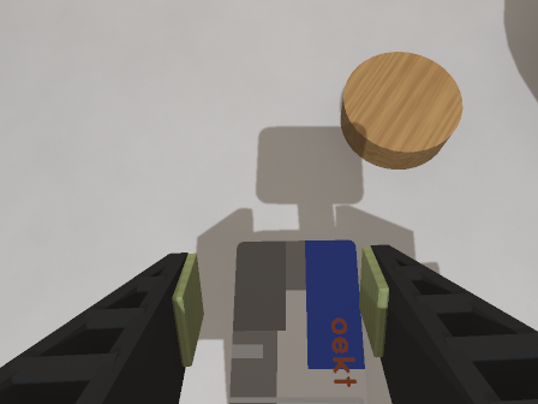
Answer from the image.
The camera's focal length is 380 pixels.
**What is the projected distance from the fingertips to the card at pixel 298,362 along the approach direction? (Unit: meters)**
0.04 meters ahead.

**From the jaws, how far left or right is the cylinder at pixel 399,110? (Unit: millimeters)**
For the cylinder at pixel 399,110: 56 millimeters to the right.

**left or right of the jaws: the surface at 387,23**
Right, judging by the image.

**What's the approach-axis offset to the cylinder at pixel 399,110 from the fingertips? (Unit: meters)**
Approx. 0.10 meters.

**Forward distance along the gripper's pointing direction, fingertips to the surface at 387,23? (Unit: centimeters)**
Something like 16 centimeters.

